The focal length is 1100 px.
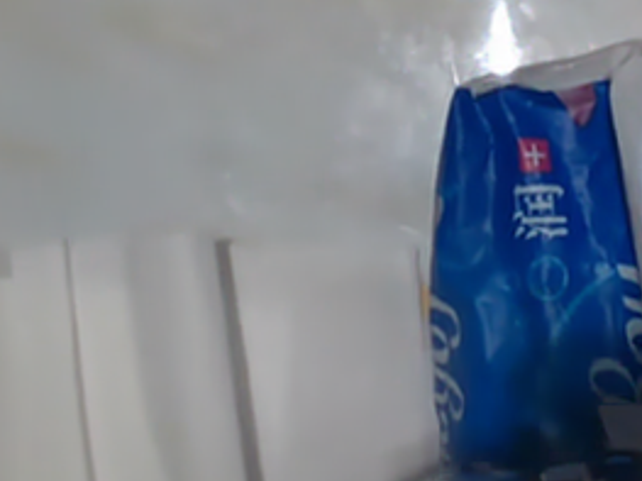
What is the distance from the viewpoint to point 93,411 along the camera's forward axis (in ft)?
0.985

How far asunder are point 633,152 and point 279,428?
121 mm

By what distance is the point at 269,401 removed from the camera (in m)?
0.296

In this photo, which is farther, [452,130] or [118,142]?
[118,142]

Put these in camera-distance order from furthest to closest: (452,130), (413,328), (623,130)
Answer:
(413,328)
(452,130)
(623,130)

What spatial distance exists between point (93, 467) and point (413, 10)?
0.475 feet

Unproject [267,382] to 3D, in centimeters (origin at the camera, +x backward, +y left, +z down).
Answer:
(-29.6, 1.4, 3.7)

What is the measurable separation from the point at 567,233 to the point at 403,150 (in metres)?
0.060

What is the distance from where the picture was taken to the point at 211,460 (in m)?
0.293

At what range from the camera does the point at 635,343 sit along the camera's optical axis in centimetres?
24.1

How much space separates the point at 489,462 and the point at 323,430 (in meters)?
0.056

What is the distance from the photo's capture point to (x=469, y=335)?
256 mm

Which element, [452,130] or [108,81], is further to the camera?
[108,81]

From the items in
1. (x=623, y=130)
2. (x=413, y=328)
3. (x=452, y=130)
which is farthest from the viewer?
(x=413, y=328)

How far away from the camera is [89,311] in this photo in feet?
0.987

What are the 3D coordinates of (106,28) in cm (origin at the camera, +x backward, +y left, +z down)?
(-30.2, 5.6, -5.7)

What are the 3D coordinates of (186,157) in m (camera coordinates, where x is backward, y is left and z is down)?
(-0.300, 0.035, -0.022)

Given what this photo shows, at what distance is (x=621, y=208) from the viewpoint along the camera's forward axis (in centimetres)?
24.2

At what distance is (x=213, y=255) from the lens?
0.294 m

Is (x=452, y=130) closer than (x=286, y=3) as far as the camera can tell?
Yes

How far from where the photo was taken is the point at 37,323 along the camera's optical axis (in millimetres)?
303

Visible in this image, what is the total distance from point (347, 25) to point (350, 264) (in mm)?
63

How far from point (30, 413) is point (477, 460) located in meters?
0.120
